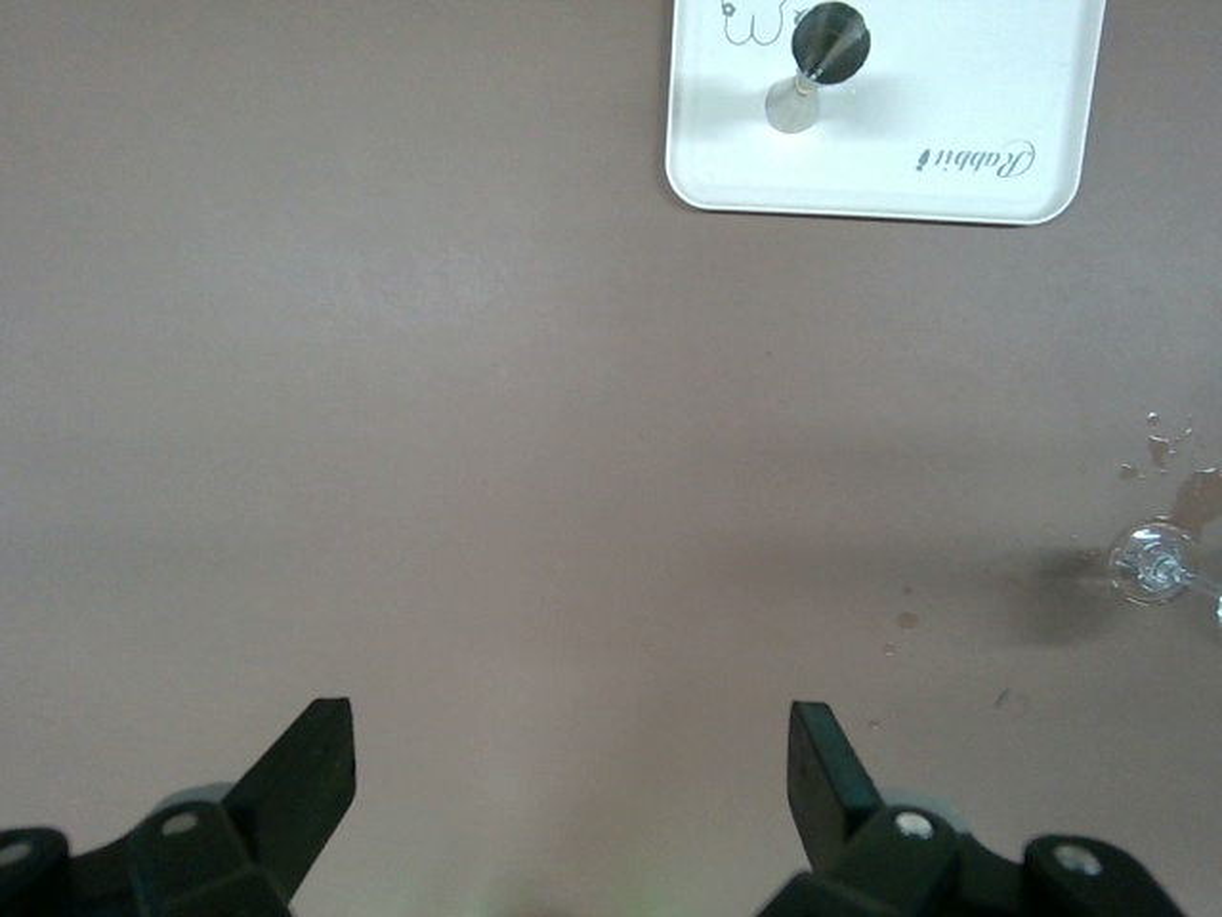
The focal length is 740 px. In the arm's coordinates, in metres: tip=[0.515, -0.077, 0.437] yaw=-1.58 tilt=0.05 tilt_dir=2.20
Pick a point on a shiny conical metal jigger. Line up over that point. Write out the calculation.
Shiny conical metal jigger: at (829, 46)
Where the gripper would land: (627, 478)
Gap right in the picture ~ 0.131 m
Gap up in the picture ~ 0.277 m
Picture right, in the arm's axes = (cos(yaw), sin(yaw)) = (cos(-1.58), sin(-1.58)) = (-0.009, -1.000)
Picture up, in the arm's axes = (-sin(yaw), cos(yaw)) = (1.000, -0.009)
Move = gap right * picture right + gap up * picture up = 0.131 * (-0.009, -1.000) + 0.277 * (1.000, -0.009) = (0.276, -0.133) m
Goal = tip + move = (0.515, -0.077) + (0.276, -0.133) = (0.791, -0.210) m
Distance to move = sqrt(0.276**2 + (-0.133)**2) = 0.306 m
Lined up before moving (within 0.02 m)? 0.306 >= 0.02, so no
